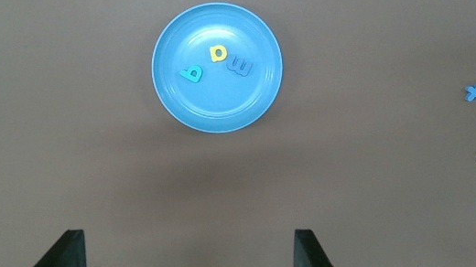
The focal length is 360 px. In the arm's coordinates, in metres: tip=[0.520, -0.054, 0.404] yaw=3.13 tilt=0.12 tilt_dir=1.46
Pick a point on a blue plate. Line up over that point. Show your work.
Blue plate: at (220, 95)
Where the gripper would land: (209, 89)
Gap right in the picture ~ 0.016 m
Gap up in the picture ~ -0.010 m
Picture right, in the arm's axes = (cos(yaw), sin(yaw)) = (cos(3.13), sin(3.13)) = (-1.000, 0.012)
Picture up, in the arm's axes = (-sin(yaw), cos(yaw)) = (-0.012, -1.000)
Move = gap right * picture right + gap up * picture up = 0.016 * (-1.000, 0.012) + (-0.010) * (-0.012, -1.000) = (-0.016, 0.010) m
Goal = tip + move = (0.520, -0.054) + (-0.016, 0.010) = (0.504, -0.044) m
Distance to move = sqrt((-0.016)**2 + 0.010**2) = 0.019 m
Lined up before the move (within 0.02 m)? 0.019 < 0.02, so yes
